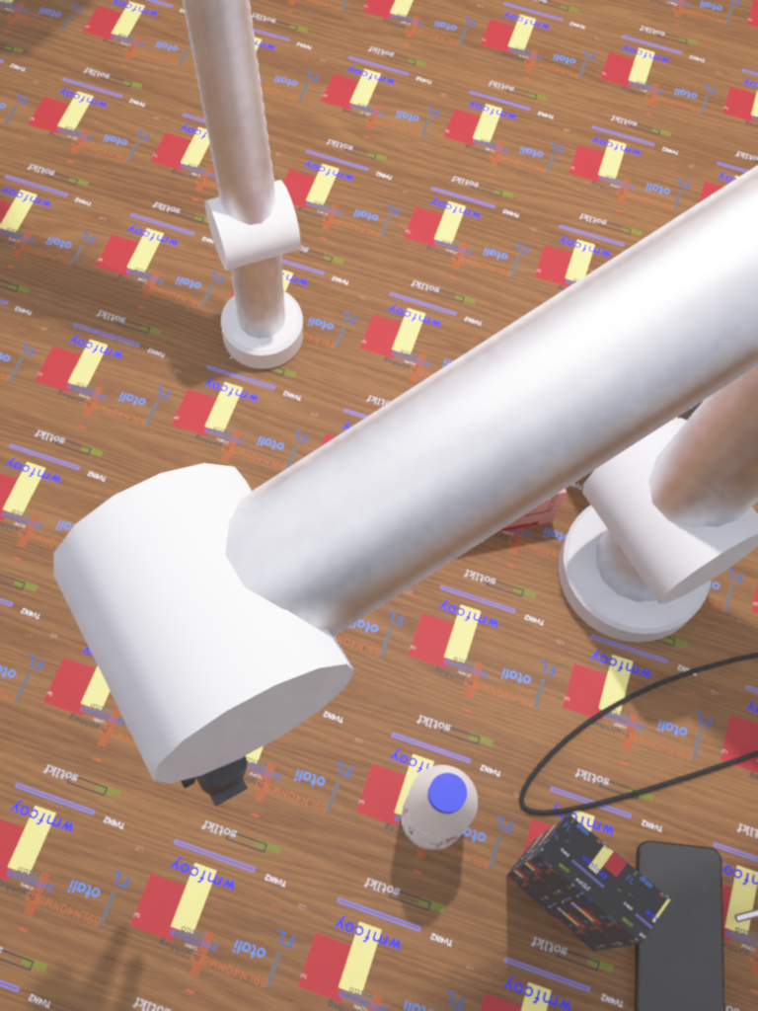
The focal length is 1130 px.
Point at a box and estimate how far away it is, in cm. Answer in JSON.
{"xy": [588, 887], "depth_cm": 83.5}
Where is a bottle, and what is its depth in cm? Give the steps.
Location: (438, 807)
Opposite edges: (408, 792), (468, 822)
Span in pixels = sqrt((468 - 408)^2 + (822 - 792)^2) = 67 px
Actual span: about 5.3 cm
Distance from the camera = focal length * actual span / span in pixels = 1130 * 5.3 / 67 = 89.4 cm
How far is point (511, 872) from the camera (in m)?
0.960
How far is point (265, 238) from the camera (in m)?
1.001
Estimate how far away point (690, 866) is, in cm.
99.2
